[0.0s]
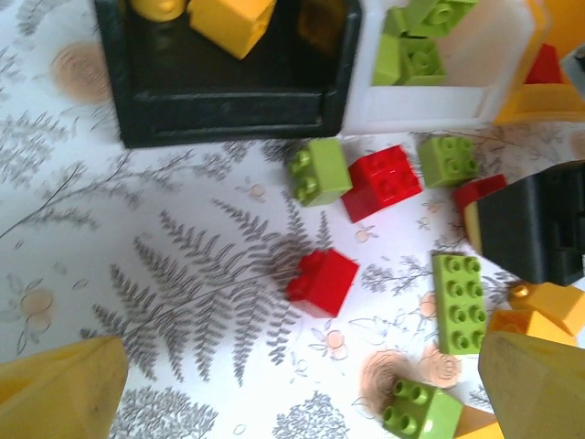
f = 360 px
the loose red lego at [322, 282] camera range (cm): 18.3
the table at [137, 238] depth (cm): 19.0
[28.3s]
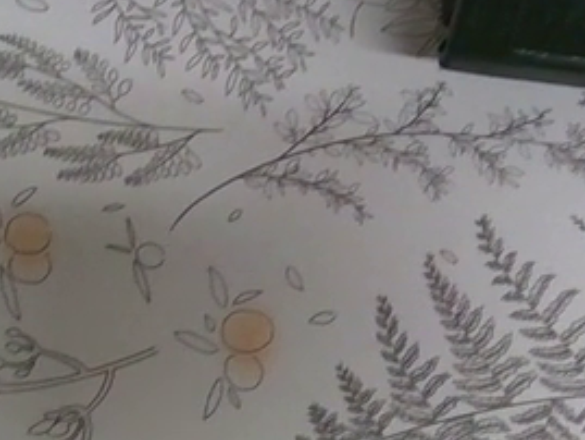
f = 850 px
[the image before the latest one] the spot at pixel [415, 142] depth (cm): 26.6
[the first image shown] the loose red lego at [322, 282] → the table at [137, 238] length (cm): 10.1
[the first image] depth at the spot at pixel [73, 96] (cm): 19.7
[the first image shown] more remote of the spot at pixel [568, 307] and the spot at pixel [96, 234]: spot at pixel [568, 307]
